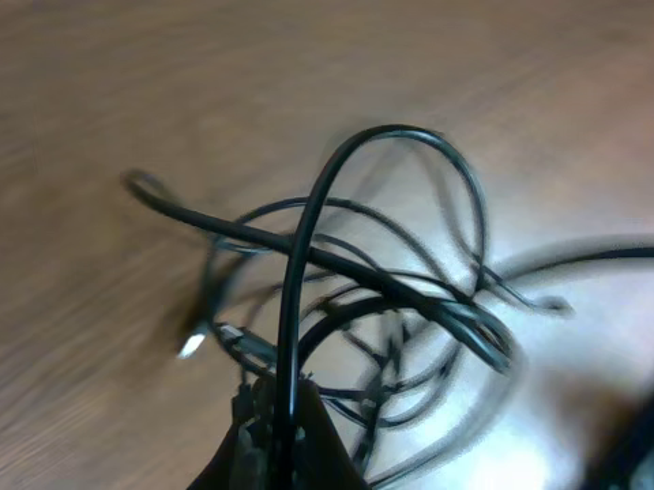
### Ranking the surface at (649,260) and the surface at (274,149) by distance from the camera, which comes out farther?
Options: the surface at (274,149) | the surface at (649,260)
the surface at (649,260)

### So how far away from us is the surface at (506,98) in this picture?
Options: 17.8 cm | 34.9 cm
34.9 cm

### I'd like to know the distance between the surface at (40,414) and the surface at (649,260).
Options: 50.9 cm | 94.8 cm | 27.4 cm | 176.4 cm
50.9 cm

### Find the depth of the surface at (25,67).
Options: 10.0 cm | 19.9 cm | 39.5 cm | 5.0 cm
19.9 cm

### How much distance separates the camera from the surface at (44,309)?
Options: 6.5 cm | 9.5 cm | 13.9 cm | 20.2 cm
20.2 cm

### How far is the surface at (71,123) from where the picture was taken?
Options: 20.8 cm | 44.6 cm
20.8 cm

### Would the surface at (40,414) be more than 40 cm from the camera in this shot?
Options: No | Yes
No

